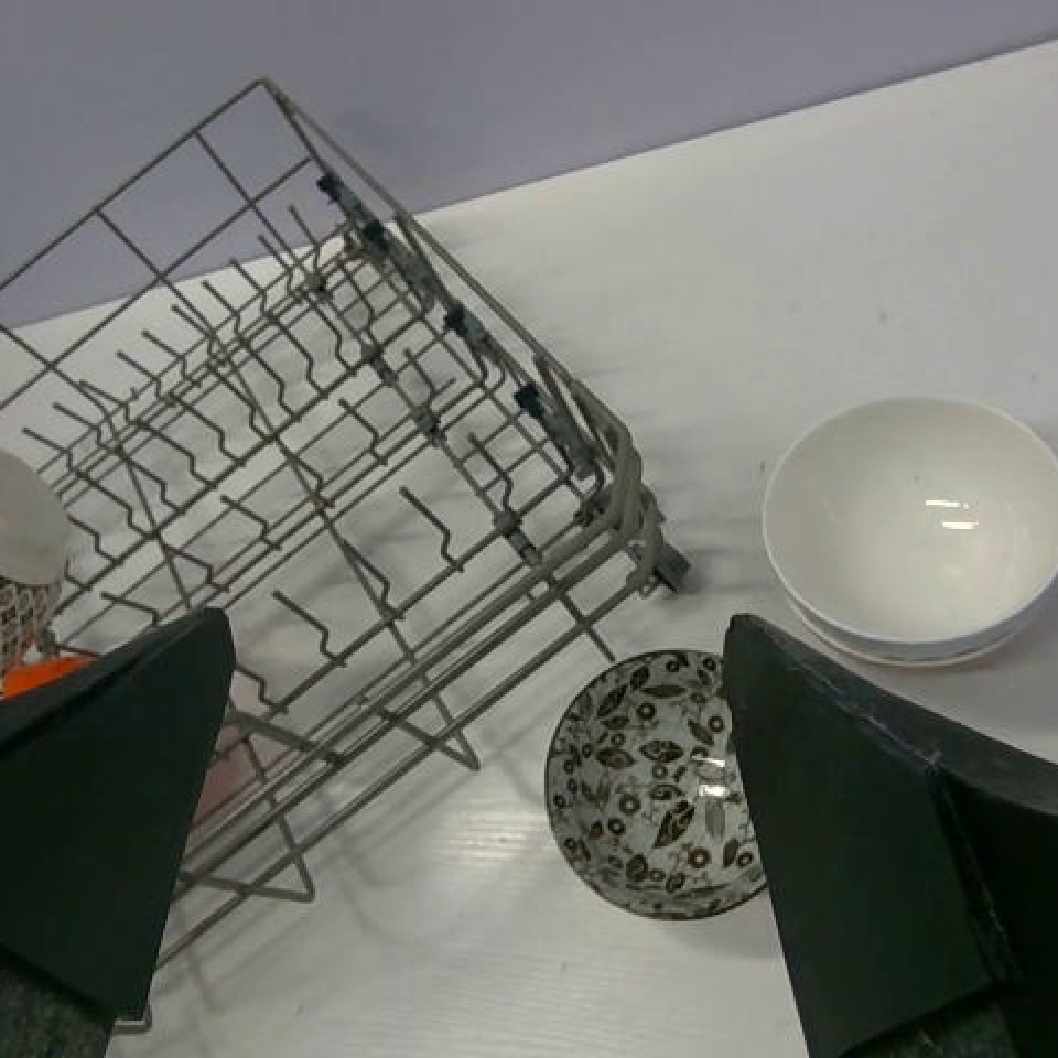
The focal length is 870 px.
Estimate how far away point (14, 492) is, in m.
0.369
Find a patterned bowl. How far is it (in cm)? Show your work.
Location: (649, 814)
Edges: (619, 666), (671, 918)
Size in the image = √((671 - 619)² + (918 - 666)²) = 257 px
Real size ≈ 11.2 cm
Distance = focal length · real size / size in the image = 870 · 11.2 / 257 = 37.9 cm
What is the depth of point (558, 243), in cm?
64.0
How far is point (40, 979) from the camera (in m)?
0.090
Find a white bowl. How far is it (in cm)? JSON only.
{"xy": [918, 512], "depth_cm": 39.5}
